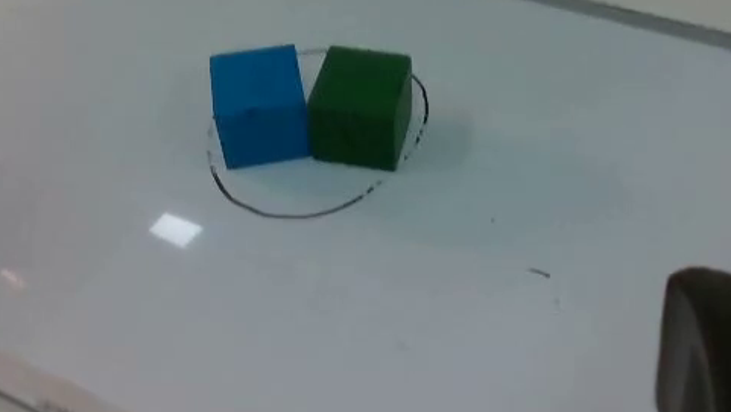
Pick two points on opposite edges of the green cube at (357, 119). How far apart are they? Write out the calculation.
Real size: about 6.5 cm
Edge pixels: (351, 165), (367, 50)
Size in the image = sqrt((367 - 351)^2 + (165 - 50)^2) = 116 px
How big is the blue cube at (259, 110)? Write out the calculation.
Real size: about 6.4 cm
Edge pixels: (251, 51), (267, 162)
Size in the image = sqrt((267 - 251)^2 + (162 - 51)^2) = 112 px
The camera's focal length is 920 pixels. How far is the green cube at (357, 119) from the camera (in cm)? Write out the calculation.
Depth = focal length * real size / size in the image = 920 * 6.5 / 116 = 51.6 cm
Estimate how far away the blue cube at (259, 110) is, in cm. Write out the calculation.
Depth = focal length * real size / size in the image = 920 * 6.4 / 112 = 52.6 cm
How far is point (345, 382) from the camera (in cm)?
43.1
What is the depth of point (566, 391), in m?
0.424
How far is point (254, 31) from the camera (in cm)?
62.2
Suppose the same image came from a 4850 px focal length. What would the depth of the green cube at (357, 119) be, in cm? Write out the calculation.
Depth = focal length * real size / size in the image = 4850 * 6.5 / 116 = 271.8 cm
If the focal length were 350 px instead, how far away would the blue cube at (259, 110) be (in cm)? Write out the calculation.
Depth = focal length * real size / size in the image = 350 * 6.4 / 112 = 20.0 cm
